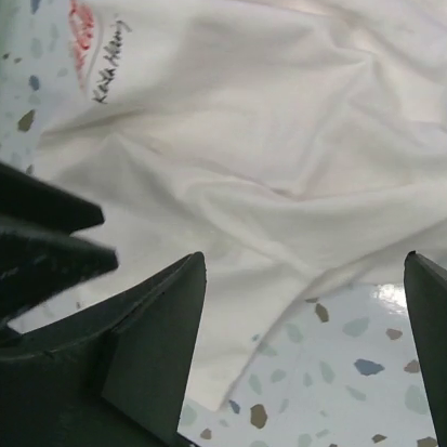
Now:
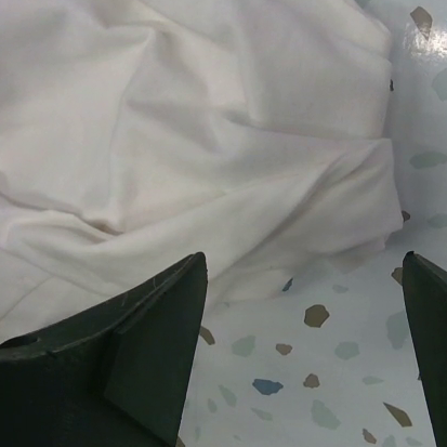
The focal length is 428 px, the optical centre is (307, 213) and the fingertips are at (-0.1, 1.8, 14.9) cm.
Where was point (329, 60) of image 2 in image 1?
out of view
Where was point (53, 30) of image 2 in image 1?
[289, 40]
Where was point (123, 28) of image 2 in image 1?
[349, 51]
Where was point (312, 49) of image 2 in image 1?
out of view
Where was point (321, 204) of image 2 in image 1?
out of view
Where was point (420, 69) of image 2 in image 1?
out of view
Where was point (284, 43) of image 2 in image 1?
out of view
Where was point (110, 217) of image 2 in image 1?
[295, 187]
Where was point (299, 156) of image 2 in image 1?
out of view
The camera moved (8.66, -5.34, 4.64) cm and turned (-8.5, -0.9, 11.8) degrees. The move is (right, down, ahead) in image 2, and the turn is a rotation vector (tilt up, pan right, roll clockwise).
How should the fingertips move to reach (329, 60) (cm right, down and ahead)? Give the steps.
Match in image 1: out of view, so can't triangulate
Depth by eye ≈ 16.2 cm
Right of the camera = (x - centre x) · depth / focal length = (329 - 307) · 16.2 / 428 = 0.8 cm
Down from the camera = (y - centre y) · depth / focal length = (60 - 213) · 16.2 / 428 = -5.8 cm
From the fingertips = (right, down, depth) - fingertips = (0.8, -5.8, 16.2) - (-0.1, 1.8, 14.9) = (0.9, -7.6, 1.3) cm
Would the fingertips close on that exact spot? no
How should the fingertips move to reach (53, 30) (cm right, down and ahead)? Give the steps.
Match in image 1: (289, 40)
Lens distortion: small
Corrected for the turn = (289, 40) rotated by (8.5, 0.9, -11.8) degrees = (250, -31)
Parallax in x = 250 - 53 = 197 px
Pixels from centre = 250 - 307 = -57 px
Depth = (focal length · move right - pixels from centre · move ahead) / parallax = (428 · 8.66 - (-57) · 4.64) / 197 = (3706.48 - (-264.48)) / 197 = 3970.96 / 197 = 20.2 cm
Right of the camera ≈ -12.2 cm
Down from the camera ≈ -8.8 cm
From the fingertips = (right, down, depth) - fingertips = (-12.2, -8.8, 20.2) - (-0.1, 1.8, 14.9) = (-12.1, -10.6, 5.3) cm
Would the fingertips close on that exact spot? no
